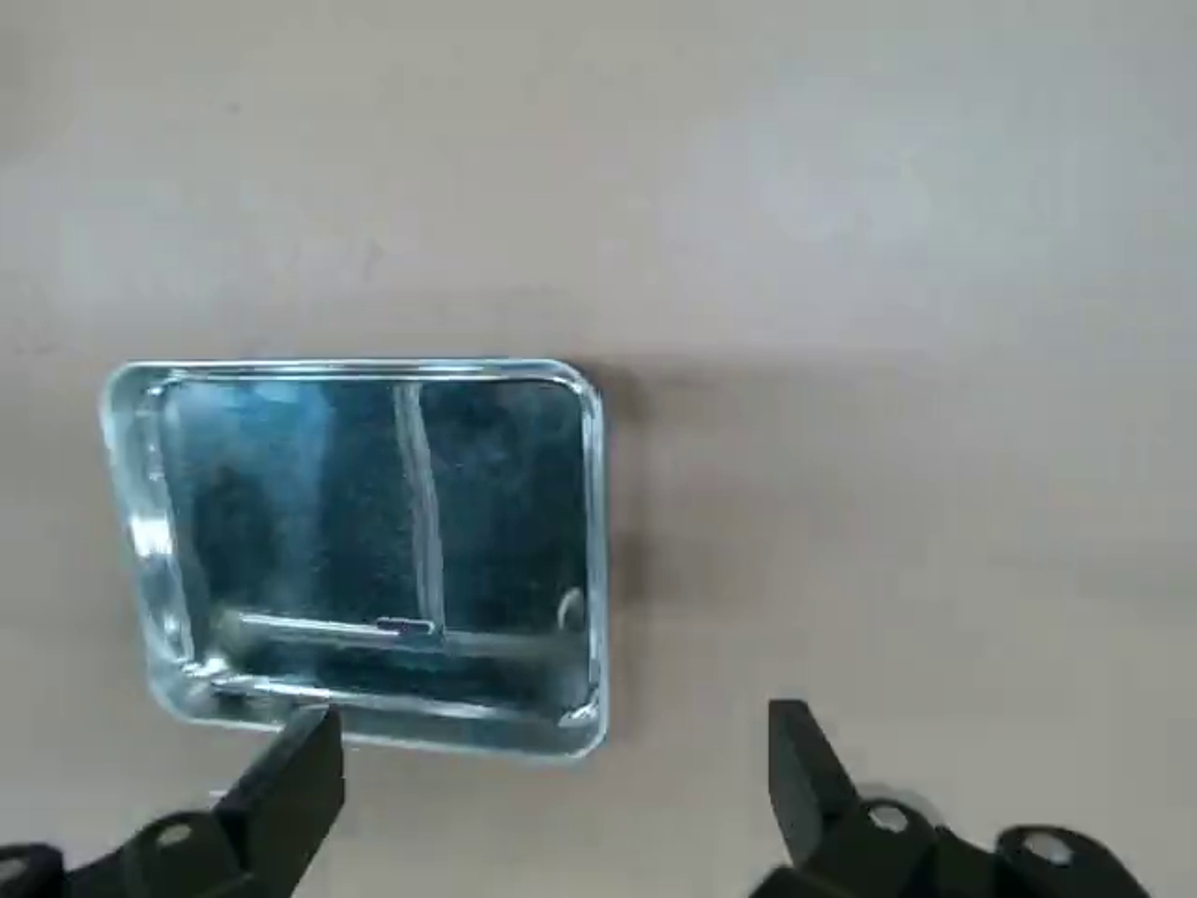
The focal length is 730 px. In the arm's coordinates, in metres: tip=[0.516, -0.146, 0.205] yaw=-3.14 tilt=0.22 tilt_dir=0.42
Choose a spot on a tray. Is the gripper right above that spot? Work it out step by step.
Tray: at (365, 543)
Where the gripper would land: (667, 480)
Offset right in the picture ≈ -0.160 m
Offset up in the picture ≈ -0.040 m
Picture right, in the arm's axes = (cos(yaw), sin(yaw)) = (cos(-3.14), sin(-3.14)) = (-1.000, -0.002)
Picture up, in the arm's axes = (-sin(yaw), cos(yaw)) = (0.002, -1.000)
Move = offset right * picture right + offset up * picture up = -0.160 * (-1.000, -0.002) + (-0.040) * (0.002, -1.000) = (0.160, 0.040) m
Goal = tip + move = (0.516, -0.146) + (0.160, 0.040) = (0.676, -0.106) m
Distance to move = sqrt(0.160^2 + 0.040^2) = 0.165 m
Lined up (within 0.02 m)? 0.165 >= 0.02, so no
